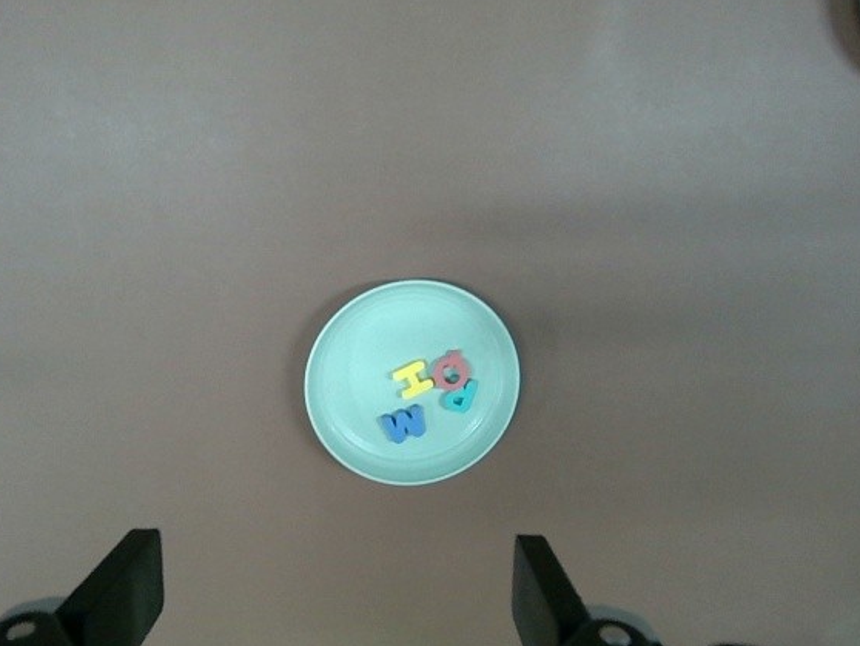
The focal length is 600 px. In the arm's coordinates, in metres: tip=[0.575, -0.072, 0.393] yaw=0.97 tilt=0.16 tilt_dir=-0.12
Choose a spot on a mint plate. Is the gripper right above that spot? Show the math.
Mint plate: at (359, 363)
Spot straight below the gripper: (334, 309)
Error right in the image ≈ 0.021 m
Error up in the image ≈ -0.052 m
Image right, in the arm's axes = (cos(yaw), sin(yaw)) = (cos(0.97), sin(0.97)) = (0.565, 0.825)
Image up, in the arm's axes = (-sin(yaw), cos(yaw)) = (-0.825, 0.565)
Move = error right · image right + error up · image up = 0.021 · (0.565, 0.825) + (-0.052) · (-0.825, 0.565) = (0.055, -0.012) m
Goal = tip + move = (0.575, -0.072) + (0.055, -0.012) = (0.630, -0.084) m
Length of the move = √(0.055² + (-0.012)²) = 0.056 m
Lined up (within 0.02 m)? 0.056 ≥ 0.02, so no
